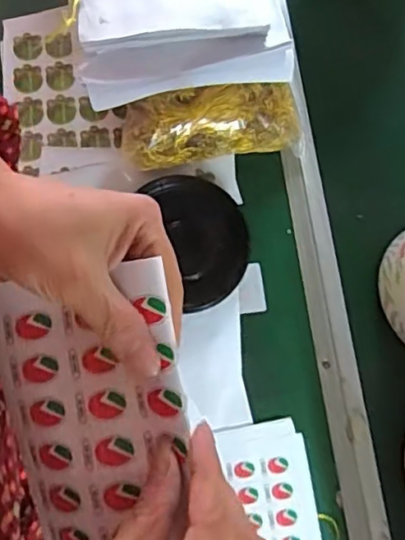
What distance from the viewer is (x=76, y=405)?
325 millimetres

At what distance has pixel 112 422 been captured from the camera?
0.323m

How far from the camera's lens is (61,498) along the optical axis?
0.335m

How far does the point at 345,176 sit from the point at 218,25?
0.814ft

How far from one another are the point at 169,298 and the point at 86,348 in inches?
2.09

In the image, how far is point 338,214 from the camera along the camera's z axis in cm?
68.6

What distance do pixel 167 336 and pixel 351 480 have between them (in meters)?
0.407

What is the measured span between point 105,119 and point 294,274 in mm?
268

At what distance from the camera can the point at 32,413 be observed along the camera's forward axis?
32.7cm

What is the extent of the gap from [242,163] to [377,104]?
0.184 metres

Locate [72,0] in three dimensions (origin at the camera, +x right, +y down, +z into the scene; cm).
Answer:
(-12.8, -26.5, 53.7)

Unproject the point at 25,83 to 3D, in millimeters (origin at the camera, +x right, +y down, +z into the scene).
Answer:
(-205, -214, 643)

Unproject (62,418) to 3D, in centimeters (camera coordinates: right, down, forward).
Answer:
(-7.3, 7.3, 32.7)

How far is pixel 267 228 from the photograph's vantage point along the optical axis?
660 millimetres

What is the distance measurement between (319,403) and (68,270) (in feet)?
1.382

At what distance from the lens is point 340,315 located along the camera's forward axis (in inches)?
26.28

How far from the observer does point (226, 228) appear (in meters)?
0.649

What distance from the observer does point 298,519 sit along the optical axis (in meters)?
0.634
